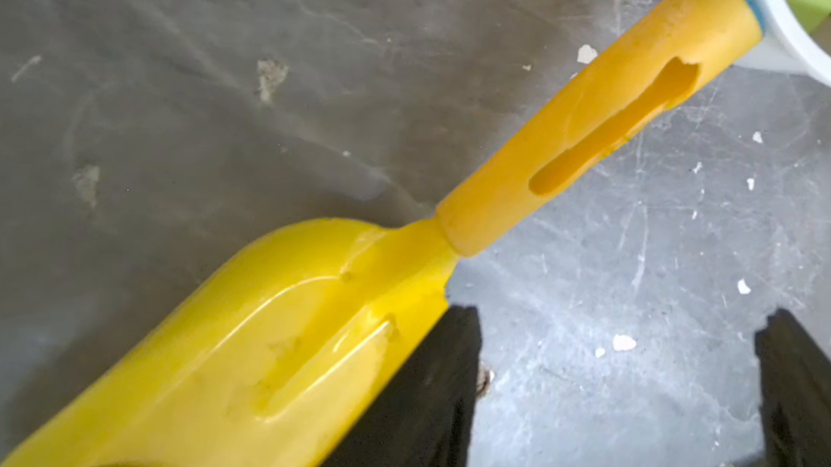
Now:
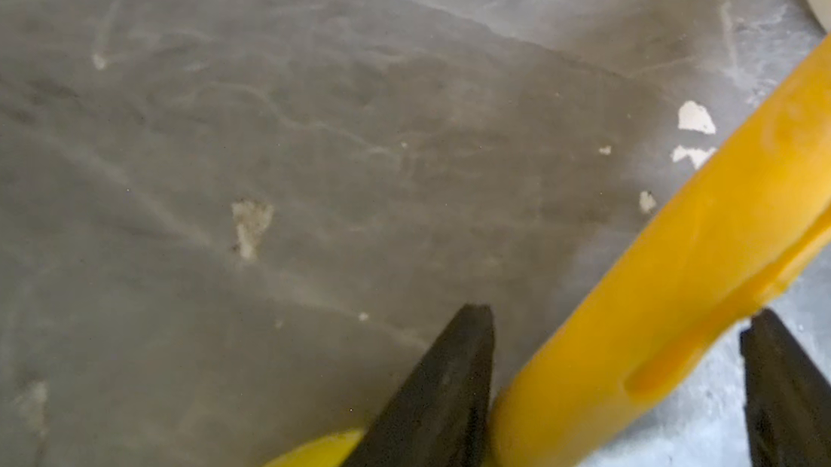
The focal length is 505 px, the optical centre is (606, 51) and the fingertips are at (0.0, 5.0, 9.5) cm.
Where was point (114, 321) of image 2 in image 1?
[158, 130]
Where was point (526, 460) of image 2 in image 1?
[464, 233]
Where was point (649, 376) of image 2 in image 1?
[543, 182]
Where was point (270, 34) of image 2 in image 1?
out of view
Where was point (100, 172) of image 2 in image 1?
[158, 22]
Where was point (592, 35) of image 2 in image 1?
out of view
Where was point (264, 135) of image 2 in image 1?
[287, 16]
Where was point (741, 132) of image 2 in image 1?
[614, 44]
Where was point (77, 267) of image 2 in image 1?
[132, 87]
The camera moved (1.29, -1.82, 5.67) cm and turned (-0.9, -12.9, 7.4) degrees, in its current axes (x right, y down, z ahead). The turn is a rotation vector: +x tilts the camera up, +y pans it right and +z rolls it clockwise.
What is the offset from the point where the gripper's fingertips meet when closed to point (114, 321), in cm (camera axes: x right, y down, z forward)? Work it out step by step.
Match in image 1: (158, 130)
Lens distortion: small
With the camera's turn undone = (158, 130) rotated by (0.9, 12.9, -7.4) degrees = (341, 153)
Disparity in x = 341 - 114 = 227 px
Pixels from centre = 341 - 606 = -265 px
Depth = (focal length * move right - pixels from centre * move ahead) / disparity = (505 * 1.29 - (-265) * 5.67) / 227 = (651.45 - (-1502.55)) / 227 = 2154 / 227 = 9.5 cm
Right of the camera: about -9.3 cm
Down from the camera: about 4.8 cm
From the fingertips = (right, down, depth) - fingertips = (-9.3, 4.8, 9.5) - (0.0, 5.0, 9.5) = (-9.3, -0.2, 0.0) cm
Between the fingers? no
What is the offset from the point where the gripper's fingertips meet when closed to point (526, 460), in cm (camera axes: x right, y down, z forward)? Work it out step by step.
Match in image 1: (464, 233)
Lens distortion: small
With the camera's turn undone = (464, 233) rotated by (0.9, 12.9, -7.4) degrees = (604, 228)
Disparity in y = 228 - 460 = -232 px
Pixels from centre = 228 - 51 = 177 px
Depth = (focal length * move down - pixels from centre * move ahead) / disparity = (505 * (-1.82) - 177 * 5.67) / (-232) = (-919.1 - 1003.59) / (-232) = -1922.69 / (-232) = 8.3 cm
Right of the camera: about -1.3 cm
Down from the camera: about 6.3 cm
From the fingertips = (right, down, depth) - fingertips = (-1.3, 6.3, 8.3) - (0.0, 5.0, 9.5) = (-1.3, 1.3, -1.2) cm
Between the fingers? yes
